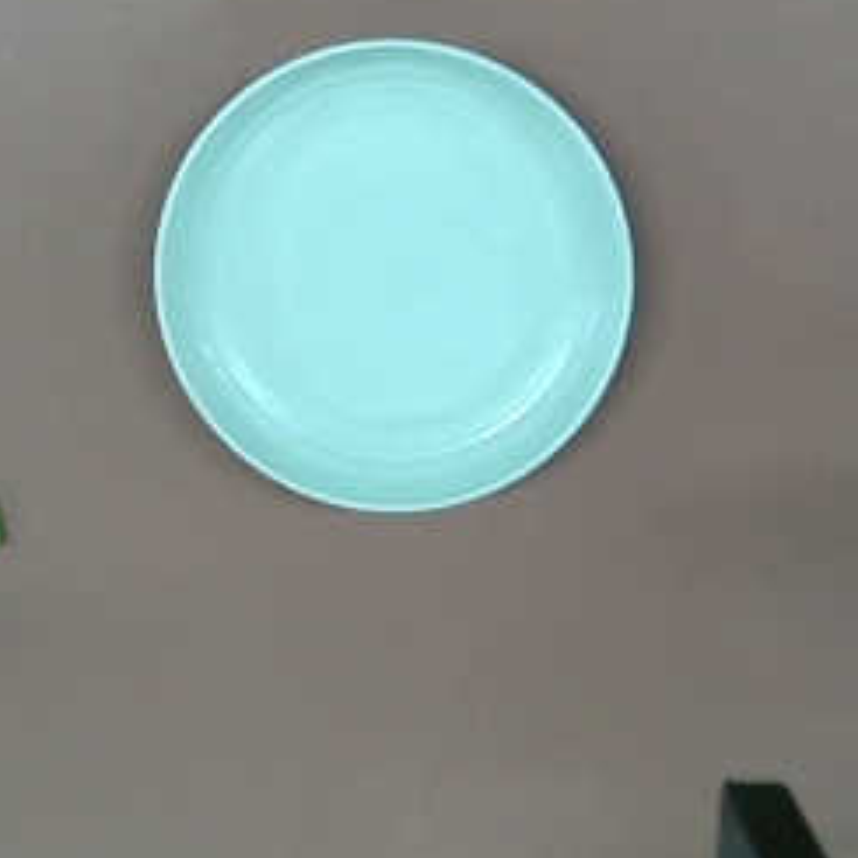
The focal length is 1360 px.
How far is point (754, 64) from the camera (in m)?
0.566
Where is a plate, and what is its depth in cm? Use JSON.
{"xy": [393, 239], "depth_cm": 57.8}
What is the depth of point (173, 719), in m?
0.632
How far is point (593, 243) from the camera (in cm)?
56.5
